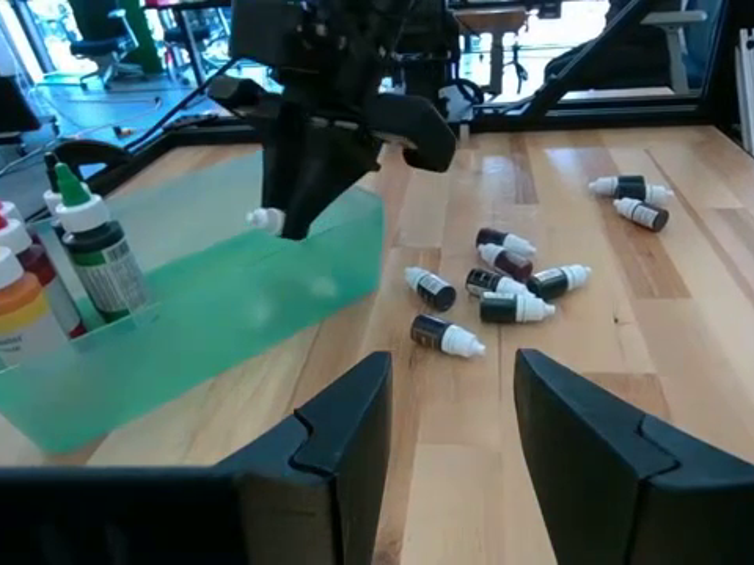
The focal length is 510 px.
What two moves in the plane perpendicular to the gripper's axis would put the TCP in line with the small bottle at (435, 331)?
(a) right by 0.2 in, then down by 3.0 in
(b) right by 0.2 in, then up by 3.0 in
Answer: (a) right by 0.2 in, then down by 3.0 in
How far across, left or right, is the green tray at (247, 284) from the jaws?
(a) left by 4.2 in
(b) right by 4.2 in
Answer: (a) left by 4.2 in
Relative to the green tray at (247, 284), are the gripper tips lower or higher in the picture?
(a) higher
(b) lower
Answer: (b) lower
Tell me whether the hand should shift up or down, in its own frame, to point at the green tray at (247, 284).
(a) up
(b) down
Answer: (b) down
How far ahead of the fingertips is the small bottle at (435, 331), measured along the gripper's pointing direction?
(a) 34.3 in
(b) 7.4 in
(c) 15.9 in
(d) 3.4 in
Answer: (b) 7.4 in
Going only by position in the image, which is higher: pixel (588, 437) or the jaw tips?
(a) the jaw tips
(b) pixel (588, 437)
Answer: (a) the jaw tips
